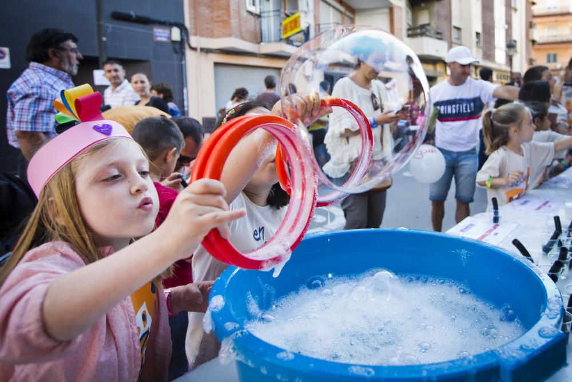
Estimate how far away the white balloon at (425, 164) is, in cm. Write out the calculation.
Edges: (427, 144), (427, 183)
Real size ≈ 31.8 cm
Apparent size = 183 - 144 = 39 px
Focal length ≈ 410 px
Distance = focal length × real size / apparent size = 410 × 31.8 / 39 = 334.3 cm
